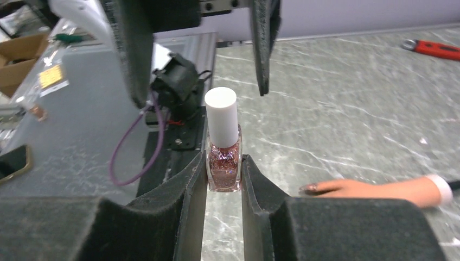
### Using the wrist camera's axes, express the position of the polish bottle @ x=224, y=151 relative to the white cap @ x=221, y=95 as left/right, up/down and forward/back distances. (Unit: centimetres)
0.1 cm to the right, 2.9 cm down and 1.5 cm forward

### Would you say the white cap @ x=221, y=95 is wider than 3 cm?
no

